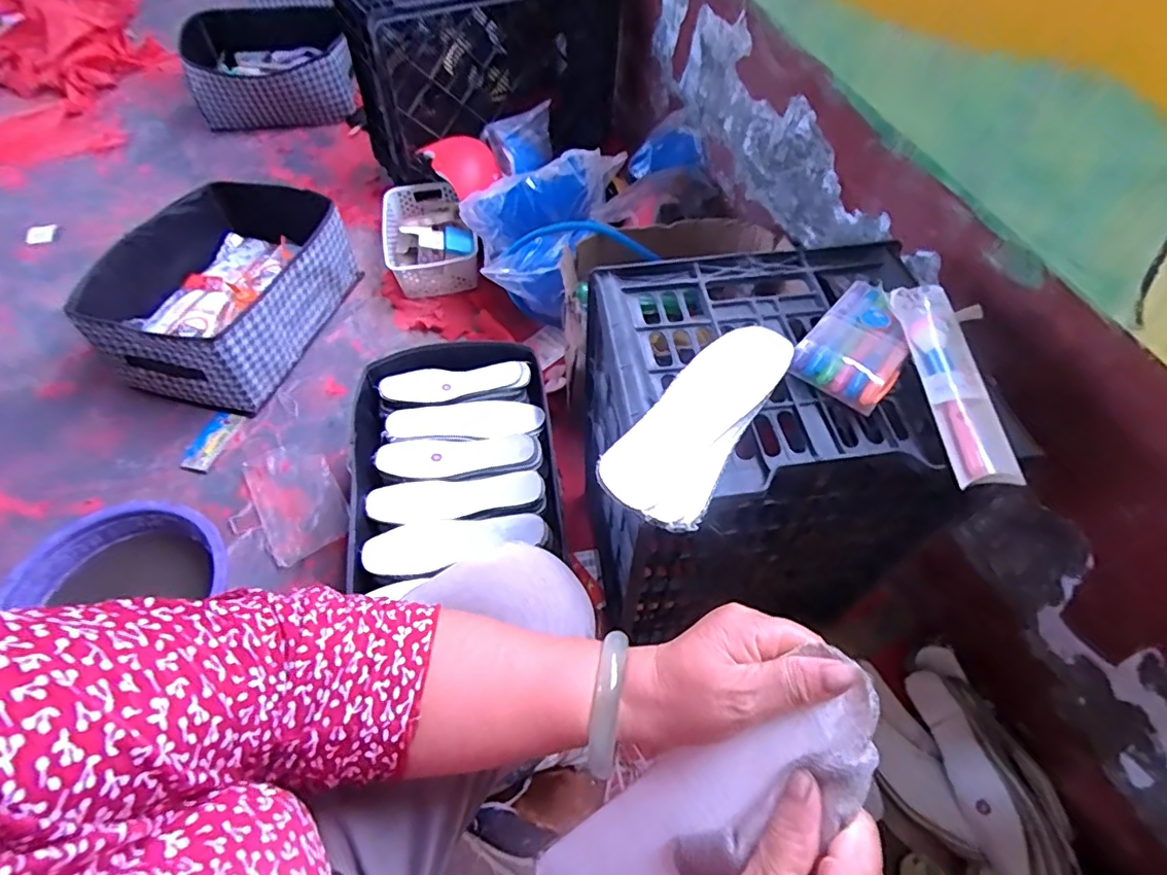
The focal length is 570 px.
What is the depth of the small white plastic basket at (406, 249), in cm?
128.3
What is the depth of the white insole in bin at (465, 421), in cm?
87.6
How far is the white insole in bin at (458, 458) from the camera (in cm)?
83.3
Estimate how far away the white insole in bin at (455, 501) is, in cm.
78.8
